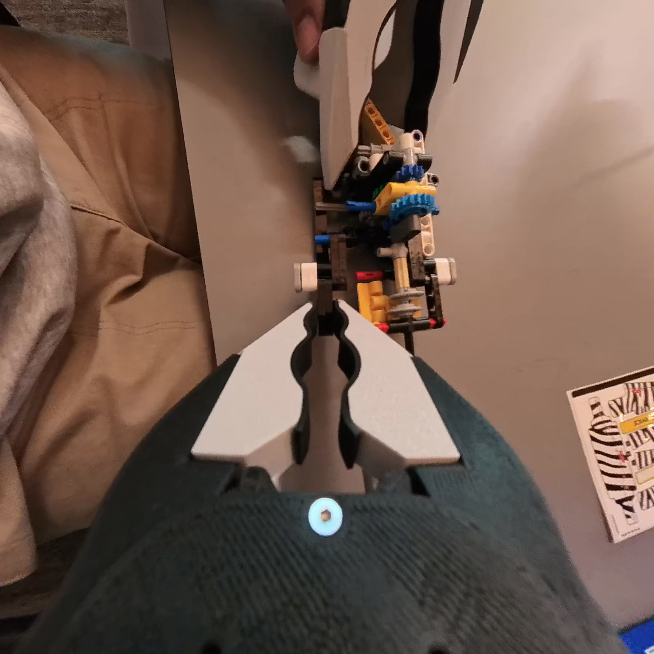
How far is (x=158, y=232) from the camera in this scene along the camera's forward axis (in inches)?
9.68

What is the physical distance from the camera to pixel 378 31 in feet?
0.40

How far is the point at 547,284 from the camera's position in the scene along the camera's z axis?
203mm

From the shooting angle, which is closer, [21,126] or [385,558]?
[385,558]

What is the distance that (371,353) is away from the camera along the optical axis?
9.6 centimetres

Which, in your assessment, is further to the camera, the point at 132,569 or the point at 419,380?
the point at 419,380

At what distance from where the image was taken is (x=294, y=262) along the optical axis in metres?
0.18

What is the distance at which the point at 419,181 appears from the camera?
13.7 centimetres

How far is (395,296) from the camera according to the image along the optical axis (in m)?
0.14

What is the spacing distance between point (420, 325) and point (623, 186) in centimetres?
23.2

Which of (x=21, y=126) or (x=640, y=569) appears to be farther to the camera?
(x=640, y=569)

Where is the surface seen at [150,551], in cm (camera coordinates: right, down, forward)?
(-2.9, 3.7, 4.5)

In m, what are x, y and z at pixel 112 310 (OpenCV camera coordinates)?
(-0.160, -0.012, 0.204)

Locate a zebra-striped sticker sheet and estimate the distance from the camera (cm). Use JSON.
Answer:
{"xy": [616, 453], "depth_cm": 19.6}

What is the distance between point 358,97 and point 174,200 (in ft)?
0.60

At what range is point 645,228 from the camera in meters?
0.22

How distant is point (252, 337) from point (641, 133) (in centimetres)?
35.3

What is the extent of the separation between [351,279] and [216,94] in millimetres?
154

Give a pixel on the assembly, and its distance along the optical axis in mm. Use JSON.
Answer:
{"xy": [382, 230], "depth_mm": 162}

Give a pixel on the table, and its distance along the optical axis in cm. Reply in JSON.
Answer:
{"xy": [530, 177], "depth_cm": 21.0}
